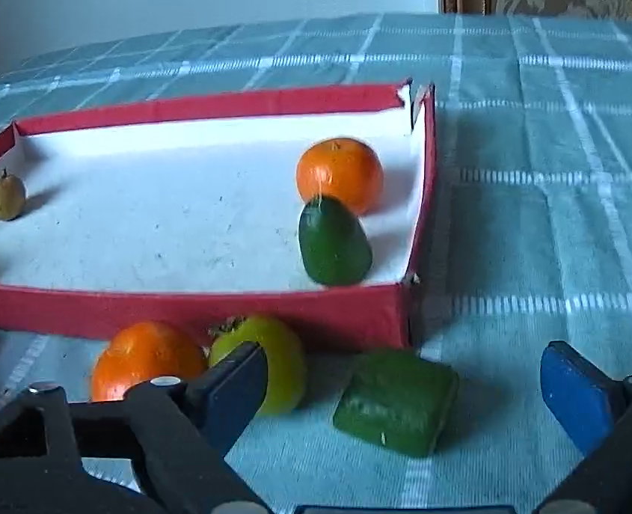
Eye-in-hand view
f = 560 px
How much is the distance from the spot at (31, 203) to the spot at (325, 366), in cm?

About 25.3 cm apart.

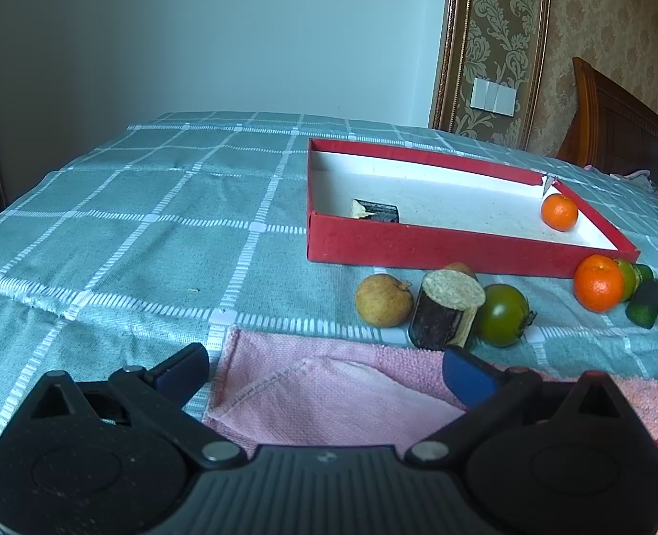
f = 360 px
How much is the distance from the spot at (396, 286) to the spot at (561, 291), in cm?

About 15.7 cm apart.

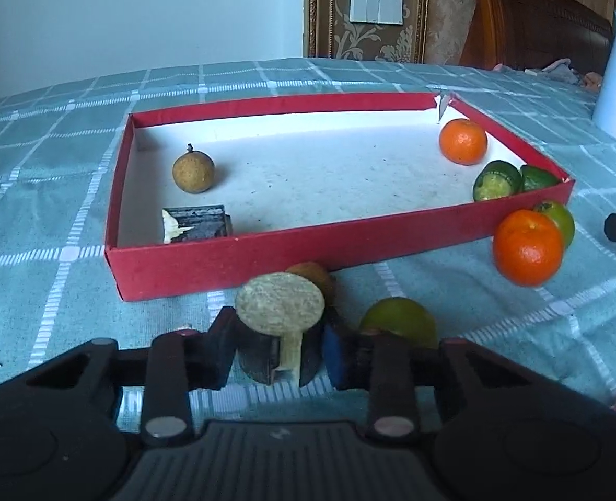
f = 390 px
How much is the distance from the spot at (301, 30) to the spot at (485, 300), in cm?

About 81.0 cm apart.

